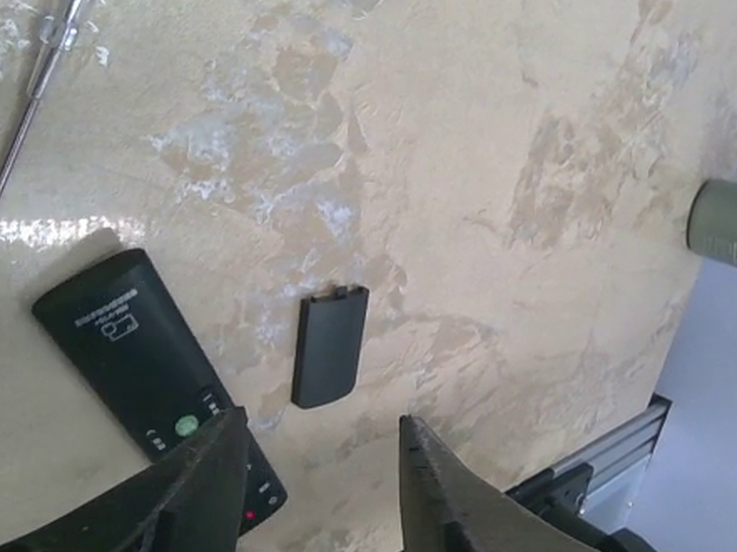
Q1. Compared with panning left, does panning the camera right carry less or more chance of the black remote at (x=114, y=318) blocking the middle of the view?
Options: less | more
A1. less

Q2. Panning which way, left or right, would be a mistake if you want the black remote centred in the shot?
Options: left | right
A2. right

